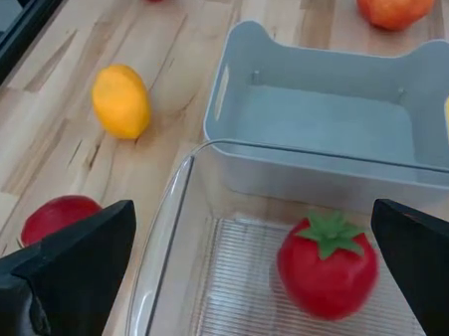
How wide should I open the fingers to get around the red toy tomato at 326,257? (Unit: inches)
about 2.4 in

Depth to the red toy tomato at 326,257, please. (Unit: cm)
about 20.2 cm

